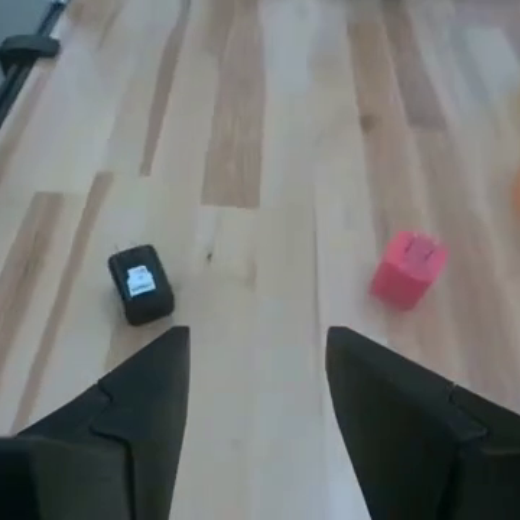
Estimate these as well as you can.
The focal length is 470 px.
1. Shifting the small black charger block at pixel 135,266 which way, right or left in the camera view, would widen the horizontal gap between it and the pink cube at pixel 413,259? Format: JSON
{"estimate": "left"}
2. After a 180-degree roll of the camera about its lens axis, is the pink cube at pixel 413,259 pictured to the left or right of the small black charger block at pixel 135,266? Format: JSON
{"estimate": "left"}
